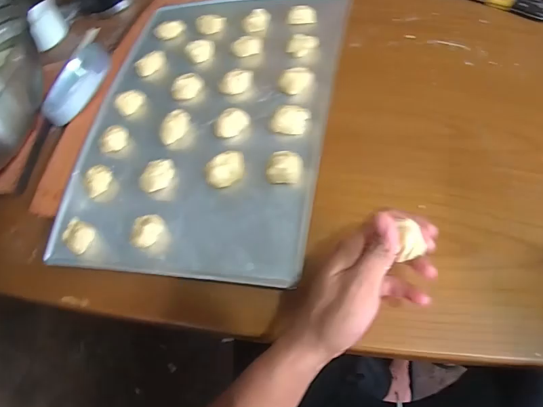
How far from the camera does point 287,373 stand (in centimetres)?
31.0

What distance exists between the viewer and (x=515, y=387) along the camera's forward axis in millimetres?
472

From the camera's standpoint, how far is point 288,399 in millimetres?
330

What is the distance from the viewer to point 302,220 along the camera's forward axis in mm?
426

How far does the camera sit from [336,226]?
0.433m

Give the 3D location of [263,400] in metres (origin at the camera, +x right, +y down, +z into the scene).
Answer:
(-0.012, 0.158, 0.313)

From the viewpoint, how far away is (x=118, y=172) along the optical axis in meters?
0.528

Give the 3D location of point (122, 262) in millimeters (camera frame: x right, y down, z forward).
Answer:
(-175, 59, 460)

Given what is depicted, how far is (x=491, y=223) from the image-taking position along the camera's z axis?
1.369ft

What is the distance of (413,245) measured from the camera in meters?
0.302

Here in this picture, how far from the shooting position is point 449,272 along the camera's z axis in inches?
16.23

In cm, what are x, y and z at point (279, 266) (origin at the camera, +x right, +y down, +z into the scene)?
(0.8, 6.1, 40.7)
